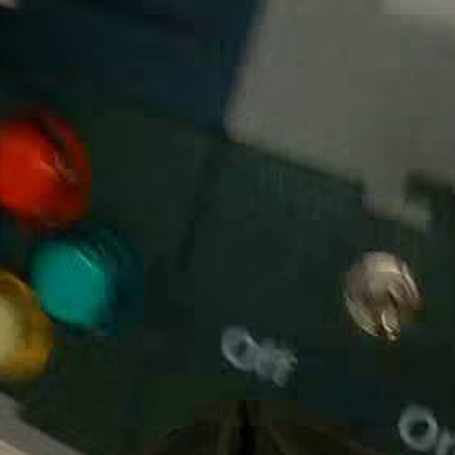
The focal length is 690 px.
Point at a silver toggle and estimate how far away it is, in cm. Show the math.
Pixel: (378, 295)
Opposite edges: (358, 327), (404, 260)
Span in pixels = √((404 − 358)² + (327 − 260)²) = 81 px
Real span ≈ 1.9 cm
Depth = focal length × real span ÷ span in pixels = 690 × 1.9 ÷ 81 = 16.2 cm
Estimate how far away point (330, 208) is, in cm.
16.3
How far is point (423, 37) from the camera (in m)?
0.15
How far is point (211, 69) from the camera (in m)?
0.17
